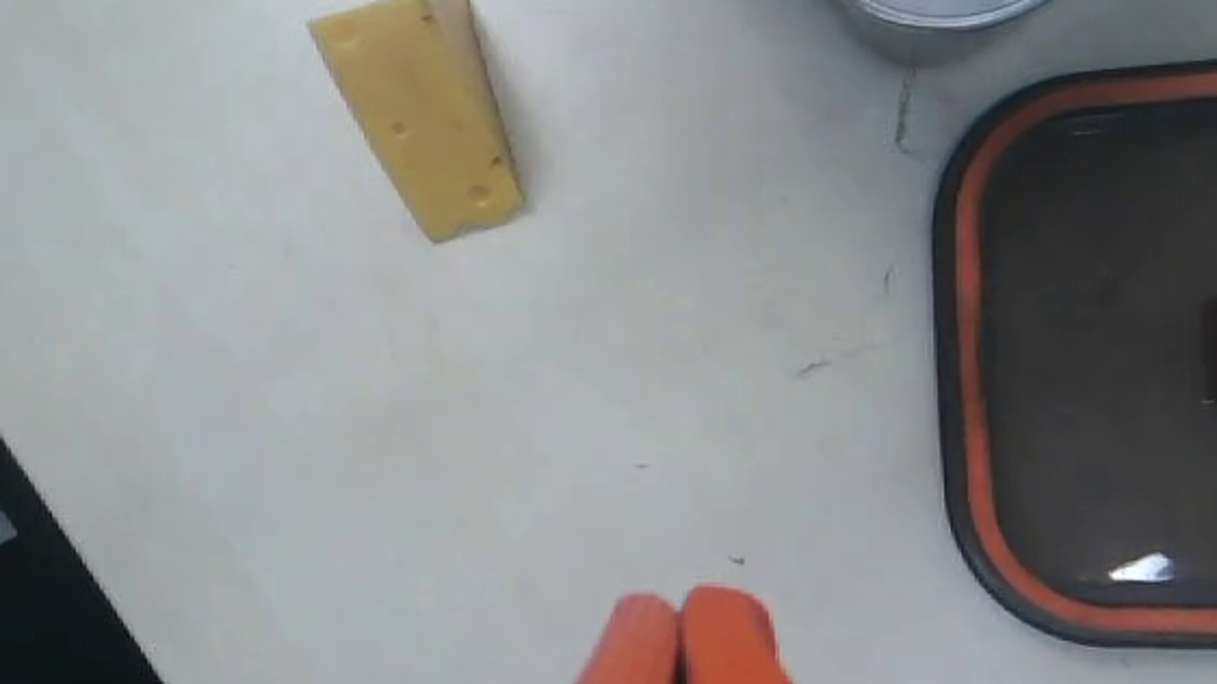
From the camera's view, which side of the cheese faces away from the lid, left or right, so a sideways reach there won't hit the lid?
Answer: left
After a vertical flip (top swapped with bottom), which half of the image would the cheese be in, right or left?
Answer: left
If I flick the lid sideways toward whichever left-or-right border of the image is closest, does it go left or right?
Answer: right
